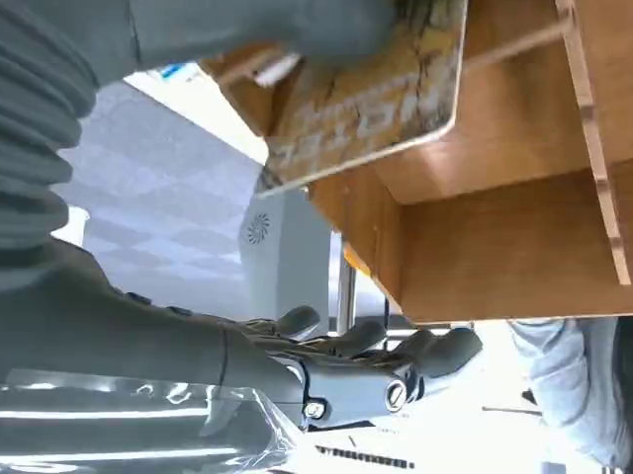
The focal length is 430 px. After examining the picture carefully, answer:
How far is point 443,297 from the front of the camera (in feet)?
0.625

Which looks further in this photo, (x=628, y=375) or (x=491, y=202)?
(x=628, y=375)

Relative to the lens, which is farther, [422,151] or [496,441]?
[496,441]

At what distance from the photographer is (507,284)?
173 mm

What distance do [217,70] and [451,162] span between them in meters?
0.106

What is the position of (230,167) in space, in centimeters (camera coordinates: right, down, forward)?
(-37.2, -30.7, 192.5)

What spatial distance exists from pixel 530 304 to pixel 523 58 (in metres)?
0.094

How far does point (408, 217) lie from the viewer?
0.704ft

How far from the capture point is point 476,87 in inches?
6.16

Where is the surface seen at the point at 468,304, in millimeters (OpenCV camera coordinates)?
(66, 30, 182)

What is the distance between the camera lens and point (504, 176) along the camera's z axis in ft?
0.602

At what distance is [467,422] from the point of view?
4.299 metres

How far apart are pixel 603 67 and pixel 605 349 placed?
0.570 metres

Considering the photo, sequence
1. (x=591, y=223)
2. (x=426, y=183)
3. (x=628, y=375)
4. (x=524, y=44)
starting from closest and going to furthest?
1. (x=524, y=44)
2. (x=591, y=223)
3. (x=426, y=183)
4. (x=628, y=375)

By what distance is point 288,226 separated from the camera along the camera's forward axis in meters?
1.163

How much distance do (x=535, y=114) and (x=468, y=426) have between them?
4.823m

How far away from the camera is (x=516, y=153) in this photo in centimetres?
17.3

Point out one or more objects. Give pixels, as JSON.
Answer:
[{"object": "yellow card", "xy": [377, 104]}]
